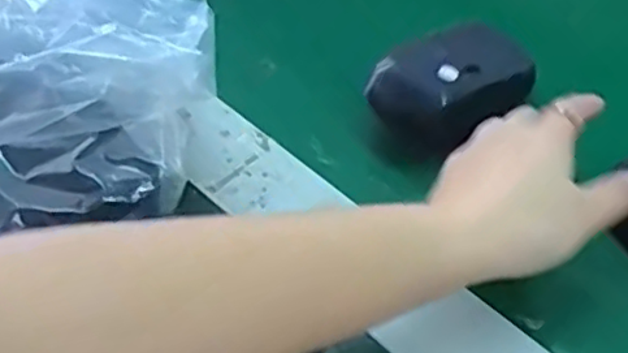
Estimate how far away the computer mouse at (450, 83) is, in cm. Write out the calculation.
Opposite edges: (385, 130), (516, 43)
True span ≈ 8.6 cm
Span in the image = √((516 - 385)² + (130 - 43)²) = 157 px
Focal length ≈ 760 px
Depth = focal length · true span / span in the image = 760 · 8.6 / 157 = 41.6 cm
